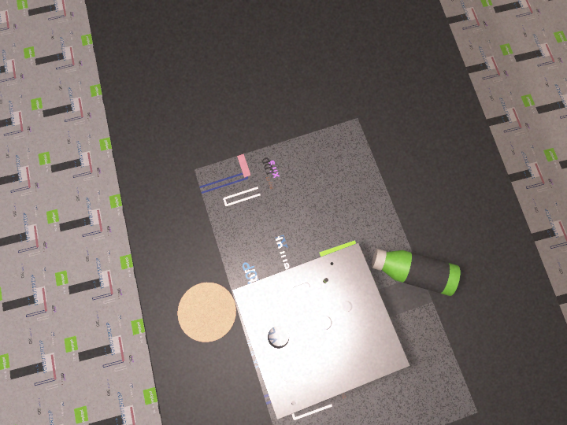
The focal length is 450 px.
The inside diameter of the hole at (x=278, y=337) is 30 mm.
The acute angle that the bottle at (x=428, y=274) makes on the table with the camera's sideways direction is 16°.
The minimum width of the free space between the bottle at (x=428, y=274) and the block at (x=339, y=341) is 12 mm.
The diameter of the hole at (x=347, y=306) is 14 mm.
